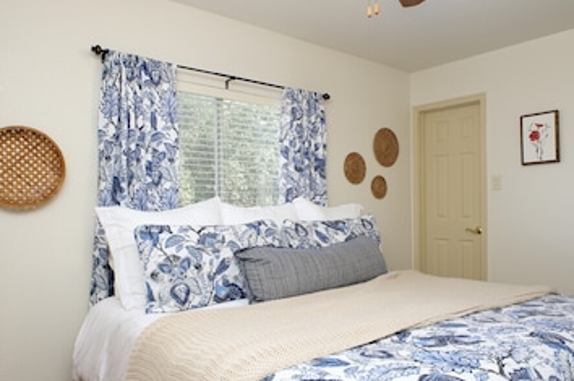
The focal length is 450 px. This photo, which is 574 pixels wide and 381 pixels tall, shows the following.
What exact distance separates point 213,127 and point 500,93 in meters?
2.36

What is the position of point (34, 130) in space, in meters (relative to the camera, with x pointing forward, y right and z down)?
(2.32, -1.26, -0.30)

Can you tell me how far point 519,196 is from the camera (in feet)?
11.8

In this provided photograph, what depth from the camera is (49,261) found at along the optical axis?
237cm

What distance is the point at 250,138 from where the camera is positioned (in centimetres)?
320

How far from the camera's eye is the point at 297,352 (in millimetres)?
1304

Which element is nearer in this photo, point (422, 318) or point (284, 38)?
point (422, 318)

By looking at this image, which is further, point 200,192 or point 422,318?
point 200,192

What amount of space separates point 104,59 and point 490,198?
10.1 feet

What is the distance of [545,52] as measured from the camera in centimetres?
346

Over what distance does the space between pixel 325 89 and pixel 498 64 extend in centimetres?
145

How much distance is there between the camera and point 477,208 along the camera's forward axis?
12.8 ft

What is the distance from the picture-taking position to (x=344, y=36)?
134 inches

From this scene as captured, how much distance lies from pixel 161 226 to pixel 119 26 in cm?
124

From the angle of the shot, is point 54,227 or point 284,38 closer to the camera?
point 54,227

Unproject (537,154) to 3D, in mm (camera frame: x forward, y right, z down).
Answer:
(3481, 1933, -269)

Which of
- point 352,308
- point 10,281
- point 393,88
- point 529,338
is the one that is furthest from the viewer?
point 393,88

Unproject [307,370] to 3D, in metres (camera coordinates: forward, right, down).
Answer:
(1.19, 0.05, 0.48)

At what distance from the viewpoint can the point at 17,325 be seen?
2.27m

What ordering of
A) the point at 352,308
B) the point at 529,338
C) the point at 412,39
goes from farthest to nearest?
the point at 412,39 → the point at 352,308 → the point at 529,338

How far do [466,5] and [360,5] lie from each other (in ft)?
2.18

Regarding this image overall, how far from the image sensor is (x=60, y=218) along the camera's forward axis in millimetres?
2411

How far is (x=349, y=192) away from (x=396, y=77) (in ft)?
4.12
